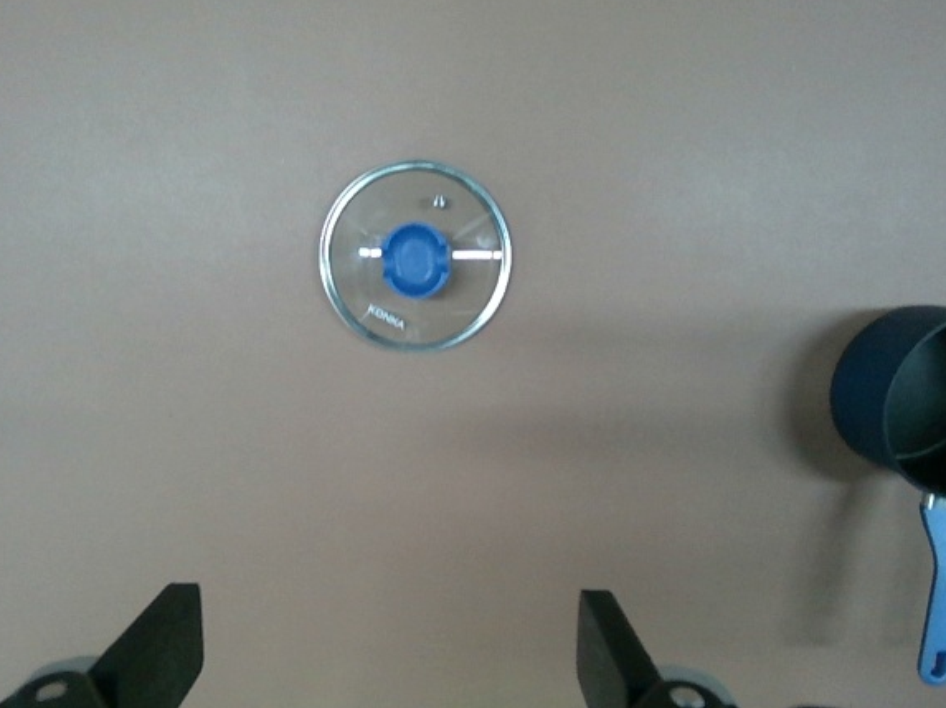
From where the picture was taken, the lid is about 53 cm away.
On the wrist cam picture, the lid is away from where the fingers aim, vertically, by 15 cm up.
